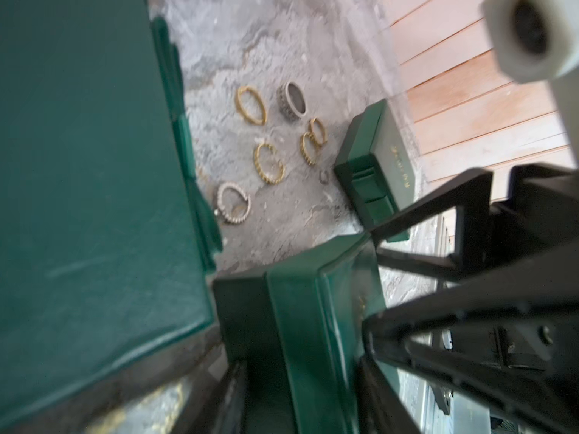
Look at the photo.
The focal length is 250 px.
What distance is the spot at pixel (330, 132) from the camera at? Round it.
Maybe 20 centimetres.
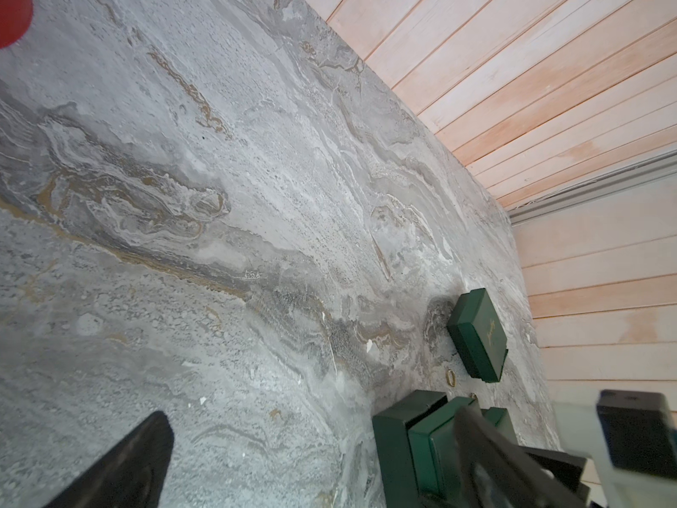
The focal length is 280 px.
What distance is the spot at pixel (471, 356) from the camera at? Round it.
Maybe 38 centimetres.
